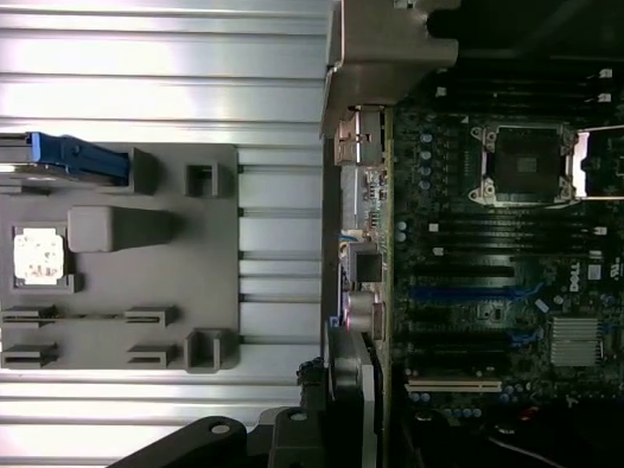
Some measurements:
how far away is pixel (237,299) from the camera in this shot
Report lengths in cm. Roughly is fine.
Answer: 43
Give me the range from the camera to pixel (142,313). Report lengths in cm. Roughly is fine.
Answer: 41
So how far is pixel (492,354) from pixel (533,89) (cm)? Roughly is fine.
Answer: 24
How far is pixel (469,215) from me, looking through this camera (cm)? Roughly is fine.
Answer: 41
